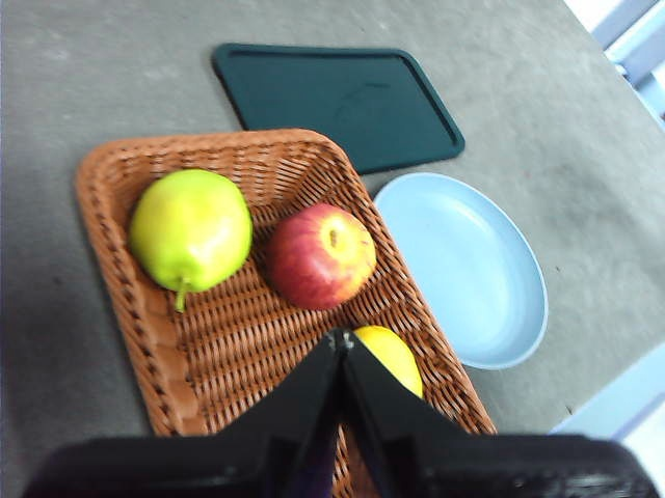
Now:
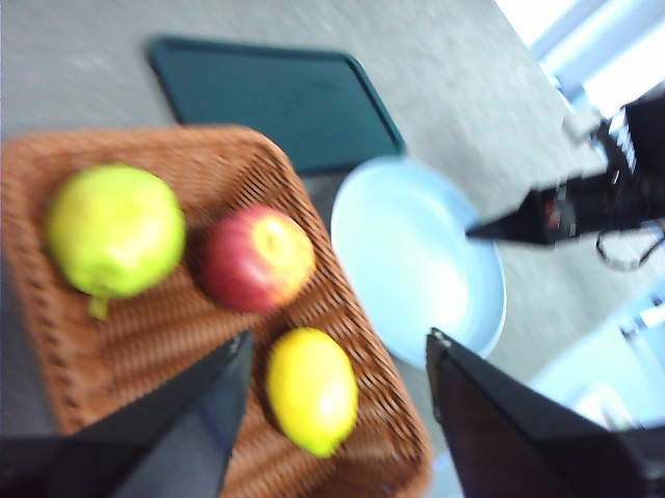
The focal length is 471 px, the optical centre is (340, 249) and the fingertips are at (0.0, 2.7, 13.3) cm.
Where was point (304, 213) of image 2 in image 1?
[365, 210]
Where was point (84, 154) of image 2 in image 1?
[158, 157]
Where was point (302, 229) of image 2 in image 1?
[364, 226]
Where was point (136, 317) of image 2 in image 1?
[210, 311]
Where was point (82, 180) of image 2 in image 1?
[161, 182]
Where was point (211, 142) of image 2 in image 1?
[275, 144]
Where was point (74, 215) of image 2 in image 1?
[157, 216]
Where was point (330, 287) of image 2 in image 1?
[393, 283]
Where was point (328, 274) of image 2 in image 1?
[390, 270]
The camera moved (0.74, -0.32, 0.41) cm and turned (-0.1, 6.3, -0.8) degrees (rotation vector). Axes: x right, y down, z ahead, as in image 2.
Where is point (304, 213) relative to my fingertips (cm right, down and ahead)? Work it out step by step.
Same point in image 1: (365, 210)
Lens distortion: small, but there's too little parallax to triangulate reliably
Depth ≈ 36.0 cm
Right of the camera = (x - centre x) * depth / focal length = (304 - 340) * 36.0 / 471 = -2.8 cm
Down from the camera = (y - centre y) * depth / focal length = (213 - 249) * 36.0 / 471 = -2.8 cm
Offset = (right, down, depth) - fingertips = (-2.8, -2.8, 36.0) - (0.0, 2.7, 13.3) = (-2.8, -5.5, 22.7) cm
Would closing now pinch that exact spot? no
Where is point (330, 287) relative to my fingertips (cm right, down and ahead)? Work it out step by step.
Same point in image 1: (393, 283)
Lens distortion: small, but there's too little parallax to triangulate reliably
Depth ≈ 35.0 cm
Right of the camera = (x - centre x) * depth / focal length = (330 - 340) * 35.0 / 471 = -0.7 cm
Down from the camera = (y - centre y) * depth / focal length = (287 - 249) * 35.0 / 471 = 2.8 cm
Offset = (right, down, depth) - fingertips = (-0.7, 2.8, 35.0) - (0.0, 2.7, 13.3) = (-0.7, 0.1, 21.7) cm
Would closing now pinch that exact spot? no
